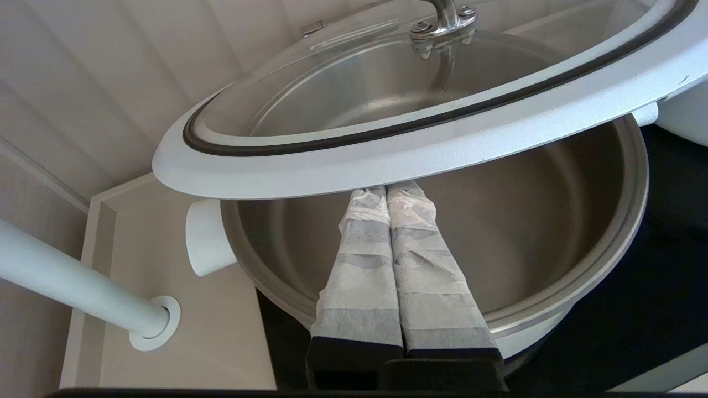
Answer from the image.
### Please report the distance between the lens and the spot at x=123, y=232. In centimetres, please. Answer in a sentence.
From the viewpoint of this photo, the spot at x=123, y=232 is 45.1 cm away.

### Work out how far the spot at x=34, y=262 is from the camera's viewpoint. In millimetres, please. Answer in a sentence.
The camera sees the spot at x=34, y=262 at a depth of 250 mm.

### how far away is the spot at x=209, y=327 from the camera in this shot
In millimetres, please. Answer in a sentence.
The distance from the camera to the spot at x=209, y=327 is 352 mm.

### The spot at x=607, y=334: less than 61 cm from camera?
yep

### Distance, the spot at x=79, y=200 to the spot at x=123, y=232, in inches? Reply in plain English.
Straight-line distance, the spot at x=79, y=200 to the spot at x=123, y=232: 3.7 in.

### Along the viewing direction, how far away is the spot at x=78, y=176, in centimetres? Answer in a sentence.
The camera sees the spot at x=78, y=176 at a depth of 47.2 cm.

